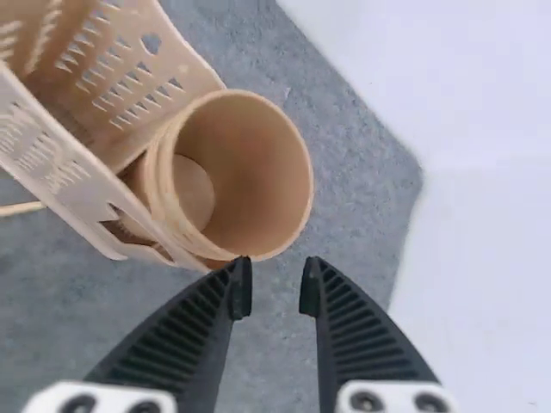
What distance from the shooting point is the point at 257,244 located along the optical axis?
0.200m

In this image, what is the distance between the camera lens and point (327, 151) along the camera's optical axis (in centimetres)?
51.1

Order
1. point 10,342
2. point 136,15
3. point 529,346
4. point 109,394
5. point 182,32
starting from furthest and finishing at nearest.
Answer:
1. point 529,346
2. point 182,32
3. point 10,342
4. point 136,15
5. point 109,394

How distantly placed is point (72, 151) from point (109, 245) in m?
0.139

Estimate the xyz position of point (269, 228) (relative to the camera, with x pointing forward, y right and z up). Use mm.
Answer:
(208, -8, -12)

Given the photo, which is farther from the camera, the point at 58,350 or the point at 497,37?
the point at 497,37

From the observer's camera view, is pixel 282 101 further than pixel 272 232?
Yes

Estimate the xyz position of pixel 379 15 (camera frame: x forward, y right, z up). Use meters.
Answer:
(0.432, 0.106, 0.213)

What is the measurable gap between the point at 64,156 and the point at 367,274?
1.488 feet

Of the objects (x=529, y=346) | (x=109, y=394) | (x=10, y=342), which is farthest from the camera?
(x=529, y=346)

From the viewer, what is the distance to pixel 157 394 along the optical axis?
0.246 ft

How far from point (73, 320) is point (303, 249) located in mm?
257

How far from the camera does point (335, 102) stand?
527 millimetres

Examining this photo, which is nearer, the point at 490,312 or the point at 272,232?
the point at 272,232

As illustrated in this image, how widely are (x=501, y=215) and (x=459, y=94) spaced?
17.7cm

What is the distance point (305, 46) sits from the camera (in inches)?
19.29

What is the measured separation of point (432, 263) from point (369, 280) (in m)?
0.100

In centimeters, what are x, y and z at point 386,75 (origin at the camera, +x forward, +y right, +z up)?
(51.0, 13.4, 17.2)

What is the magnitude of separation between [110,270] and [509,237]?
1.581 feet

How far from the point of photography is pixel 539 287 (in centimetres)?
46.3

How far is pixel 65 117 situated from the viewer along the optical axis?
290 mm

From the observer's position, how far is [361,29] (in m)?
0.458

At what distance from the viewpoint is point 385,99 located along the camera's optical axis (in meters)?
0.552
